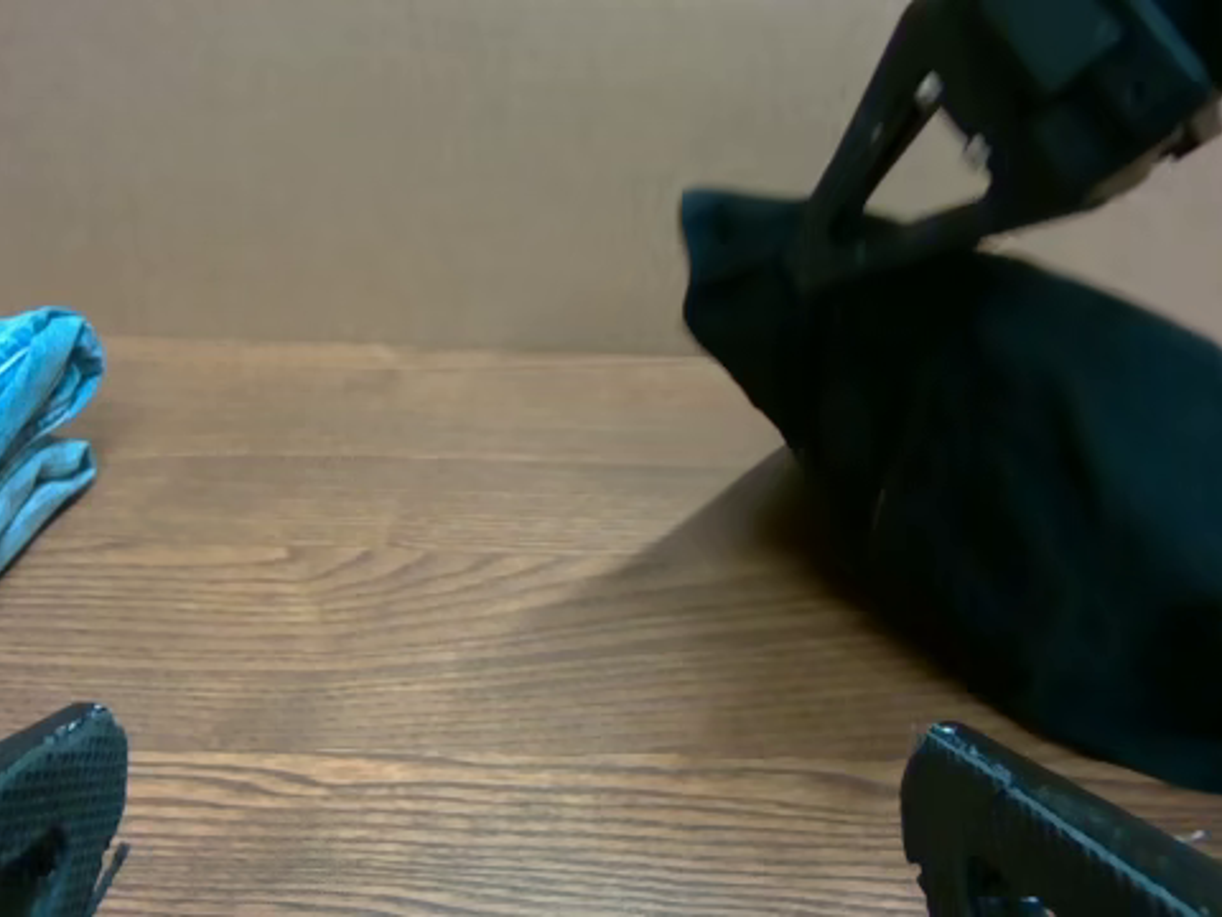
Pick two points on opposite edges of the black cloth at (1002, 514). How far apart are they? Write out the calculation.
True span ≈ 16.0 cm
Edge pixels: (946, 663), (1088, 289)
Span in the image = sqrt((1088 - 946)^2 + (663 - 289)^2) = 400 px
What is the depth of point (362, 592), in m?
0.372
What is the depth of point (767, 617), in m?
0.374
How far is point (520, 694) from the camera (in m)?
0.325
